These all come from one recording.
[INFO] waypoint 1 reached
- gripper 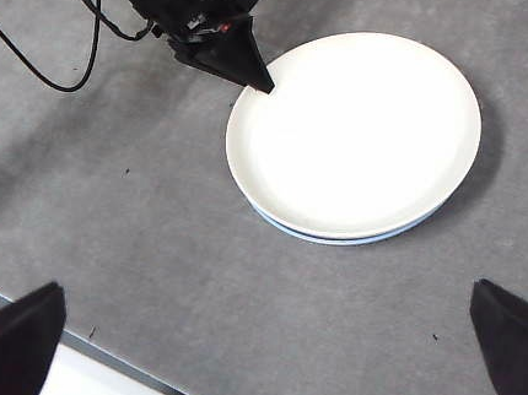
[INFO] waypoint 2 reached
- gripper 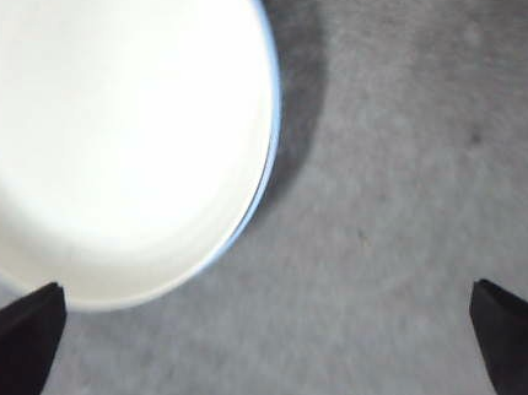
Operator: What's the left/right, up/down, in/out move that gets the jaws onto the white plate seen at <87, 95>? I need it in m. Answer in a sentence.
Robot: In the tool frame, the white plate seen at <87, 95> is offset from the fingertips by 0.093 metres left, 0.003 metres up and 0.176 metres forward.
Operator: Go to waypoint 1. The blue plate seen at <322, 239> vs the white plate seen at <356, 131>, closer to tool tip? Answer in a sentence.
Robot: Comparing the blue plate seen at <322, 239> with the white plate seen at <356, 131>, the fingertips are nearer to the blue plate.
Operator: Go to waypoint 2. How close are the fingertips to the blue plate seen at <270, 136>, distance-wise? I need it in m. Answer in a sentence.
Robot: Measured from the fingertips, the blue plate seen at <270, 136> is 0.126 metres away.
